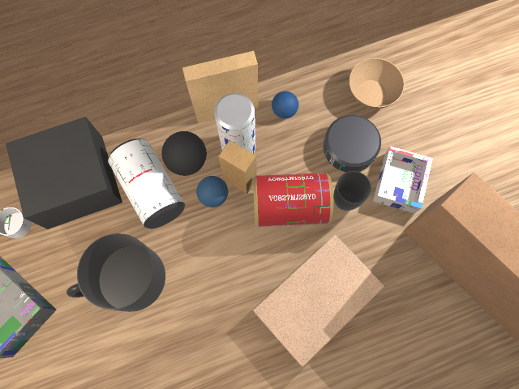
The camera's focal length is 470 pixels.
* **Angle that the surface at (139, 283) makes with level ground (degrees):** 0 degrees
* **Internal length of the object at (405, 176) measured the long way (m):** 0.07m
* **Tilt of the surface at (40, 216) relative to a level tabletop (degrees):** 89 degrees
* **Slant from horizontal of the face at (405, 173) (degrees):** 0 degrees
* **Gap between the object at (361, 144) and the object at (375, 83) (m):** 0.02m
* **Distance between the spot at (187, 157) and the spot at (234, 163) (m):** 0.09m
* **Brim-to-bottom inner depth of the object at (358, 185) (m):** 0.07m
